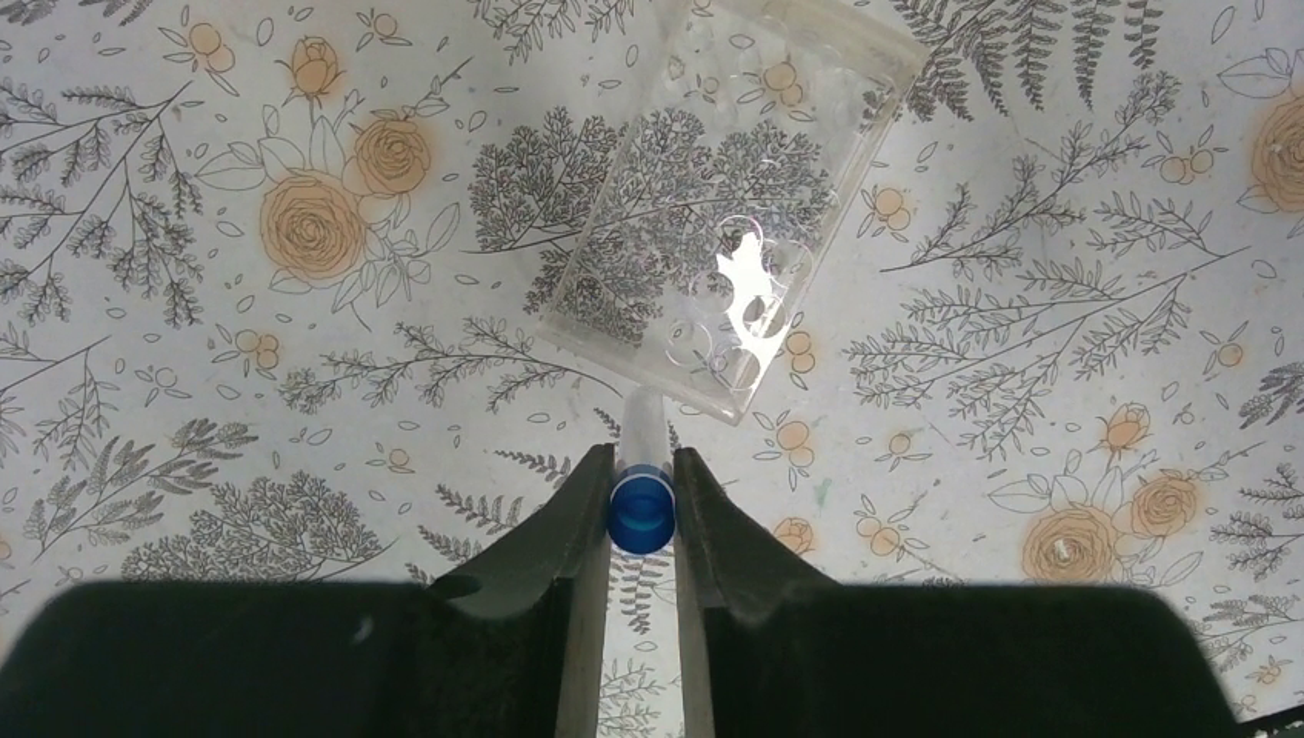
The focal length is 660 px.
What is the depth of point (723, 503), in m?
0.108
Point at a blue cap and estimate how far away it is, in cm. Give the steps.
Location: (640, 515)
Edges: (641, 469), (641, 554)
Size in the image = 554 - 469 = 85 px
Real size ~ 1.6 cm
Depth = focal length * real size / size in the image = 660 * 1.6 / 85 = 12.4 cm
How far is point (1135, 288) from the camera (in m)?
0.250
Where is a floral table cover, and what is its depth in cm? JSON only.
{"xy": [300, 176], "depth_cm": 24.0}
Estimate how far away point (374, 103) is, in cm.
23.5
